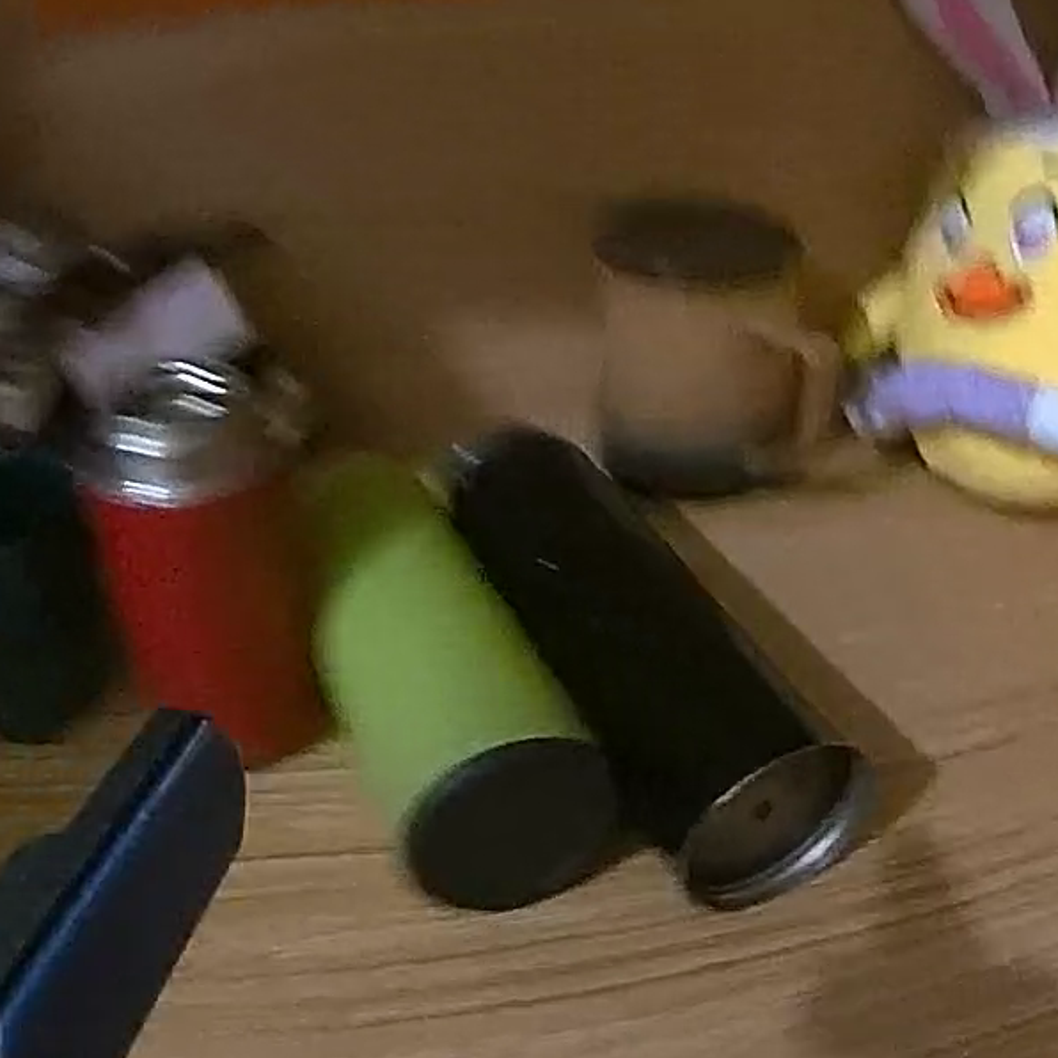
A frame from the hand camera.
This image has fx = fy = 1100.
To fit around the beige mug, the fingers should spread ten centimetres.
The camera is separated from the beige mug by forty-five centimetres.
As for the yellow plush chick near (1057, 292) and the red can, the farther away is the yellow plush chick.
